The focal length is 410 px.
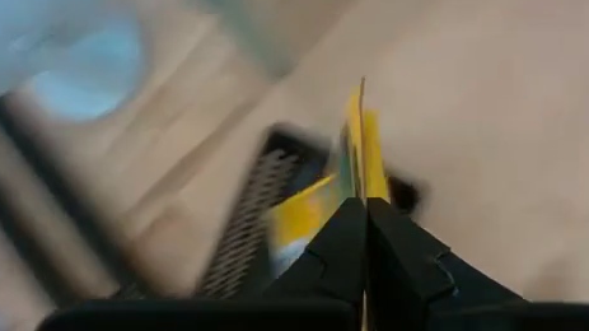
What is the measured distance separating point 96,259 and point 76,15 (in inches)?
7.55

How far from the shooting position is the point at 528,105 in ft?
0.93

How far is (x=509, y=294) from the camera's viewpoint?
0.06 m

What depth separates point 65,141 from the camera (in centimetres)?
38.4

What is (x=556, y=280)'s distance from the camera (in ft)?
0.90

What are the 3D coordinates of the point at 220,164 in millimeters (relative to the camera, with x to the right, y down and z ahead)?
(-60, -1, 344)

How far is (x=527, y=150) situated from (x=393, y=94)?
0.342ft

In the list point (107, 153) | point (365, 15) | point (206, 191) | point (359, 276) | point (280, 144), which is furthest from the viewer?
point (107, 153)

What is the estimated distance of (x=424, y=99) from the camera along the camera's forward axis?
11.99 inches

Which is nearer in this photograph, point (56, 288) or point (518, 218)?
point (518, 218)

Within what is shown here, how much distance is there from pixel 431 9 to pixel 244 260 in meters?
0.23

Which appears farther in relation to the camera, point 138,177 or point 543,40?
point 138,177

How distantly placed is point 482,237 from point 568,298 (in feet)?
0.22

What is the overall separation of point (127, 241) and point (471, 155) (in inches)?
11.30

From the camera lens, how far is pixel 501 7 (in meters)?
0.29

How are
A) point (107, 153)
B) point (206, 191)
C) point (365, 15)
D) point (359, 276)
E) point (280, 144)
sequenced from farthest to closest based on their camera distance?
point (107, 153), point (206, 191), point (365, 15), point (280, 144), point (359, 276)

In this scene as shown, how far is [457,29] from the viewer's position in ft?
0.99

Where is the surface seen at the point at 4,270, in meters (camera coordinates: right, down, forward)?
(-0.254, 0.092, 0.382)

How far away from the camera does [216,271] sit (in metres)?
0.29

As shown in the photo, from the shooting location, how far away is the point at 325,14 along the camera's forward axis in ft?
1.08

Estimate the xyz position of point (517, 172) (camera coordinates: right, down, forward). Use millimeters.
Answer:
(160, 5, 284)

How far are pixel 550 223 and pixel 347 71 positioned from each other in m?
0.18

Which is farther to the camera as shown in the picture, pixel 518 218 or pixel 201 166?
pixel 201 166
